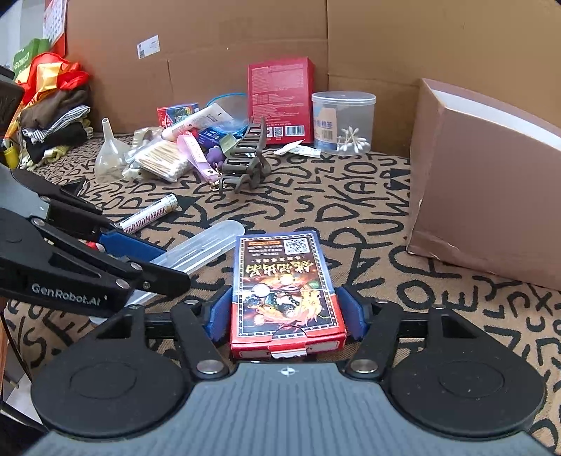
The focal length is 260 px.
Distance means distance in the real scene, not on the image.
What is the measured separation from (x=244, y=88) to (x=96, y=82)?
530 mm

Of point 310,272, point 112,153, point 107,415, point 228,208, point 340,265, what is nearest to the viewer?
point 107,415

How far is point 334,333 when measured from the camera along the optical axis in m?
0.11

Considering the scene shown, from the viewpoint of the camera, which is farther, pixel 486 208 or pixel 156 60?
pixel 156 60

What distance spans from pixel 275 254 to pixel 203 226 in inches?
4.36

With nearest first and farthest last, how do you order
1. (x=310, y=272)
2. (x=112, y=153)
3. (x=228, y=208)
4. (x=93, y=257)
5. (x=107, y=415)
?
(x=107, y=415) < (x=93, y=257) < (x=310, y=272) < (x=228, y=208) < (x=112, y=153)

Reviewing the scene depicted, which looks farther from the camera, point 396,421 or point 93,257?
point 93,257

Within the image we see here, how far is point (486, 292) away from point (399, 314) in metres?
0.14

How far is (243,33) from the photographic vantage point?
0.36 m

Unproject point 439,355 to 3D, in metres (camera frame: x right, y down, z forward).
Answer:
(0.039, 0.033, 0.054)

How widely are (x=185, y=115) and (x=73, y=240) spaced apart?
1.229 ft

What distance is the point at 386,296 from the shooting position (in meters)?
0.16

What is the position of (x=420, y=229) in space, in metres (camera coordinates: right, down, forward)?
(0.100, 0.002, 0.180)

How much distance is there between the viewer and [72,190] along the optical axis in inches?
12.47

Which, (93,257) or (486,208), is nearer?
(93,257)

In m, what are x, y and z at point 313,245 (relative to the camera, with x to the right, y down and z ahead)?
(0.015, 0.011, 0.156)

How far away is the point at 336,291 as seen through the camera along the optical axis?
13.1 cm

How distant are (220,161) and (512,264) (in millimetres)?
352

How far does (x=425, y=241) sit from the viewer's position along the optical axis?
183 mm

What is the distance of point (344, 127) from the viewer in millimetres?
327

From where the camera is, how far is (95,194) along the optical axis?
1.020ft

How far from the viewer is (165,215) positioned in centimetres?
25.8

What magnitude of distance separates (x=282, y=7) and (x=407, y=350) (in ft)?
1.55
